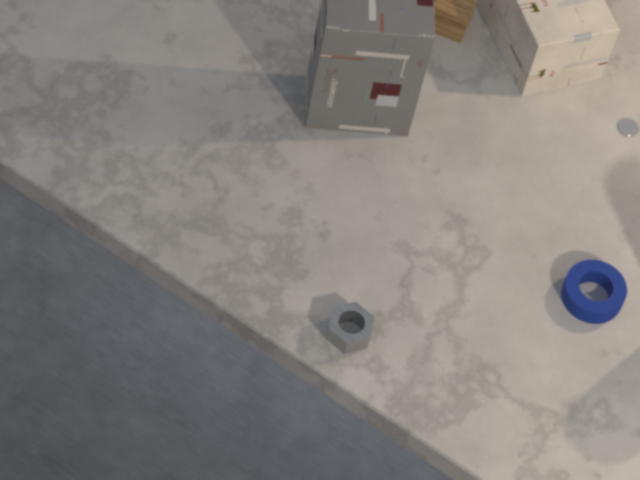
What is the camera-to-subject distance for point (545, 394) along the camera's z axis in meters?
1.892

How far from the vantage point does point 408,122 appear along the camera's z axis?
200.8 centimetres

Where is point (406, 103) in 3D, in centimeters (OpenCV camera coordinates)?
(8.2, -12.9, 198.3)

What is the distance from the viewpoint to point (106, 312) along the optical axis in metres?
2.728

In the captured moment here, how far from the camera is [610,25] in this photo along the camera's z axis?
6.657 feet

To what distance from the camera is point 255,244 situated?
194.0 centimetres

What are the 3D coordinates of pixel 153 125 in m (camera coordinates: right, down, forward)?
(-0.158, -0.109, 1.998)

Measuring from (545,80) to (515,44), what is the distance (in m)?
0.046

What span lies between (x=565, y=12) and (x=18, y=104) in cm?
53.2

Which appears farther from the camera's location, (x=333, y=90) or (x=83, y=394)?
(x=83, y=394)

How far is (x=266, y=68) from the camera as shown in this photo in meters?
2.051

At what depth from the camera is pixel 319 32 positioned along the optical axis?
1947 millimetres

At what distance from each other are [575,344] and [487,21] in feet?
1.222

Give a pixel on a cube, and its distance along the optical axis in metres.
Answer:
(453, 18), 2.072 metres

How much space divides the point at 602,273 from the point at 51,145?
527mm

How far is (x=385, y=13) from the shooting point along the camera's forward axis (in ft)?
6.255

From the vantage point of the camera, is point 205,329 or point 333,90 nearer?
point 333,90
